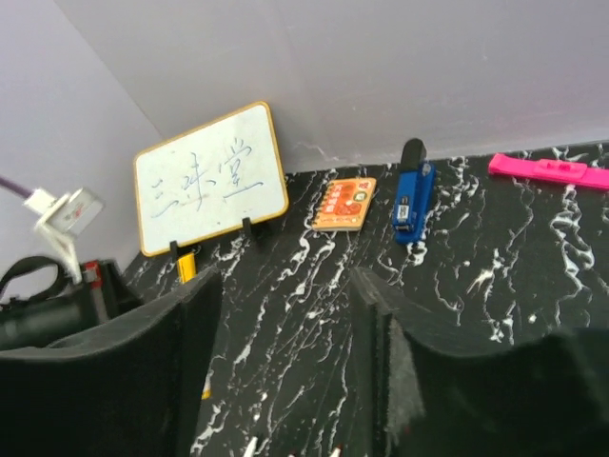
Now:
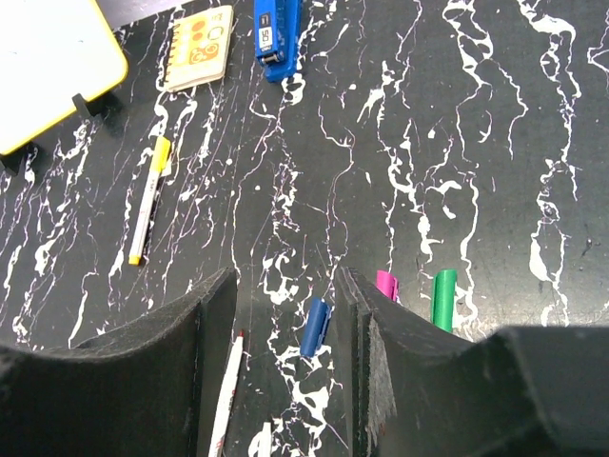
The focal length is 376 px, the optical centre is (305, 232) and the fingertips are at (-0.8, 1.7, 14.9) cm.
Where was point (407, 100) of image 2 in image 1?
[514, 285]
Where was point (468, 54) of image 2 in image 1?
[571, 260]
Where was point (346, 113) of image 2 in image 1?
[459, 283]
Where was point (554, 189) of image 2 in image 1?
out of view
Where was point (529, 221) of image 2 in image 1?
out of view
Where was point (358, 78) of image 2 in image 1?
[472, 257]
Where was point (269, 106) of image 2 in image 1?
[394, 261]
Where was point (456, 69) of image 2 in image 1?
[559, 270]
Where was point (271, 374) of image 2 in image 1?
out of view
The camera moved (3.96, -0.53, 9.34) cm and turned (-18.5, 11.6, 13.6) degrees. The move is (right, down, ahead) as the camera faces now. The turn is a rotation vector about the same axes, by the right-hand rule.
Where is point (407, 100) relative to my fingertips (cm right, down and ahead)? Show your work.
Same point in image 1: (514, 285)
Lens distortion: small
Corrected for the turn = (514, 285) rotated by (18.5, -11.6, -13.6) degrees = (419, 125)
Shift in y = 125 - 100 = 25 px
Pixels from centre = 125 - 232 = -107 px
Depth = (focal length · move down - pixels from centre · move ahead) / shift = (376 · (-0.53) - (-107) · 9.34) / 25 = (-199.28 - (-999.38)) / 25 = 800.1 / 25 = 32.0 cm
Right of the camera = (x - centre x) · depth / focal length = (407 - 305) · 32.0 / 376 = 8.7 cm
Down from the camera = (y - centre y) · depth / focal length = (100 - 232) · 32.0 / 376 = -11.2 cm
Offset = (right, down, depth) - fingertips = (8.7, -11.2, 32.0) - (-0.8, 1.7, 14.9) = (9.5, -12.9, 17.1) cm
Would the fingertips close on that exact spot? no
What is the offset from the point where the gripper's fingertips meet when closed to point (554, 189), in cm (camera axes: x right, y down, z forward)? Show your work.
Same point in image 1: out of view, so can't triangulate
Depth by eye ≈ 24.6 cm
Right of the camera ≈ 16.5 cm
Down from the camera ≈ -2.8 cm
Offset = (right, down, depth) - fingertips = (16.5, -2.8, 24.6) - (-0.8, 1.7, 14.9) = (17.3, -4.5, 9.7) cm
Would the fingertips close on that exact spot? no
